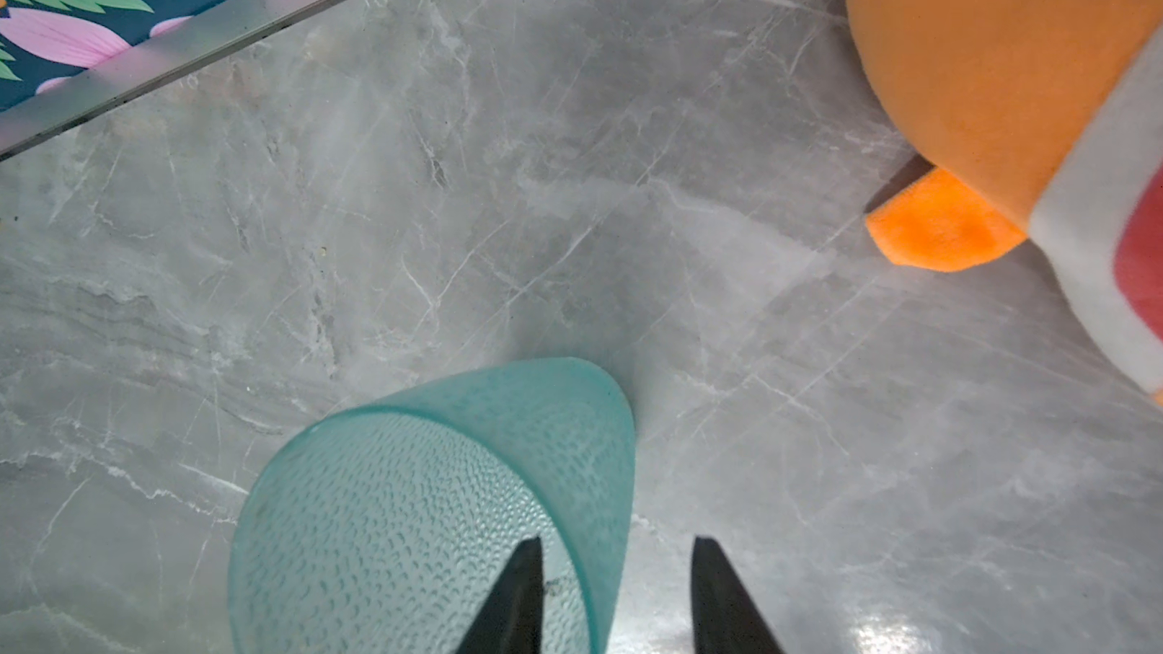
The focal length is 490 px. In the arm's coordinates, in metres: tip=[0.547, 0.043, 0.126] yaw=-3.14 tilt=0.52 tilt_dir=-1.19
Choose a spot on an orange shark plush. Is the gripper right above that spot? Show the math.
Orange shark plush: at (1059, 0)
Where the gripper would land: (605, 568)
Error right in the image ≈ 0.102 m
Error up in the image ≈ 0.117 m
Image right, in the arm's axes = (cos(yaw), sin(yaw)) = (cos(-3.14), sin(-3.14)) = (-1.000, -0.002)
Image up, in the arm's axes = (-sin(yaw), cos(yaw)) = (0.002, -1.000)
Move = error right * image right + error up * image up = 0.102 * (-1.000, -0.002) + 0.117 * (0.002, -1.000) = (-0.102, -0.117) m
Goal = tip + move = (0.547, 0.043) + (-0.102, -0.117) = (0.445, -0.074) m
Length of the move = sqrt((-0.102)^2 + (-0.117)^2) = 0.155 m
Lined up (within 0.02 m)? 0.155 >= 0.02, so no
